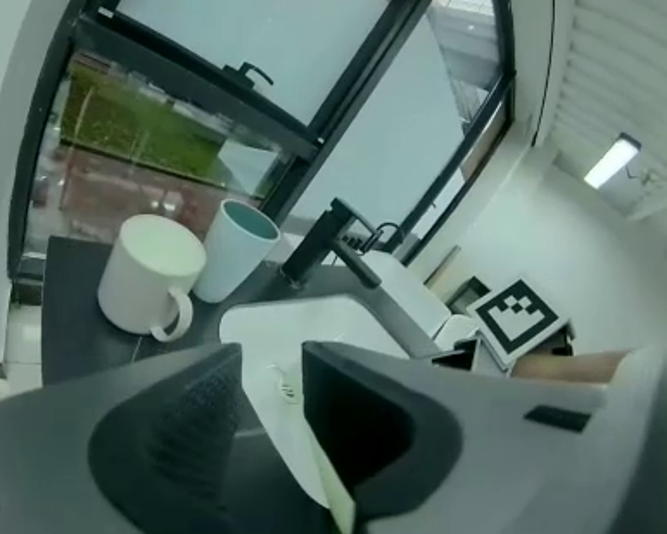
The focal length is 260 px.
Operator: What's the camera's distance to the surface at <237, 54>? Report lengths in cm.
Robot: 73.2 centimeters
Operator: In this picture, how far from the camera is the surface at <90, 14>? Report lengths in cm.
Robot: 27.7 centimeters
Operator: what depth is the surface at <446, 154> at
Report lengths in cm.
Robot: 282.7 centimeters
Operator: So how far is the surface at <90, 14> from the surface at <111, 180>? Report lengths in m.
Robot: 0.605 meters
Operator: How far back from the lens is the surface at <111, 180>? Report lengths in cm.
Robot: 72.4 centimeters
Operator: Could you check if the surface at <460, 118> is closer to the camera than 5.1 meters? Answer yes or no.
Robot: Yes
